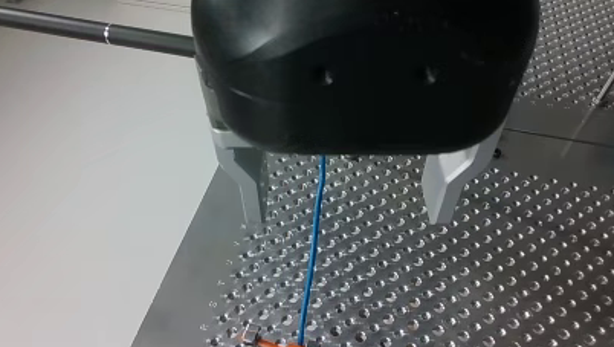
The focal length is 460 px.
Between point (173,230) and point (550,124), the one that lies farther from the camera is point (173,230).
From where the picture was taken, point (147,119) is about 1640 millimetres away.
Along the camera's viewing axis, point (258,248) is 421 millimetres out.
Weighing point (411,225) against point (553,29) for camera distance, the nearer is point (411,225).
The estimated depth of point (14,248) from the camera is 1305 millimetres.
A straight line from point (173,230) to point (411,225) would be 1074 millimetres long.
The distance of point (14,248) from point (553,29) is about 1395 millimetres.
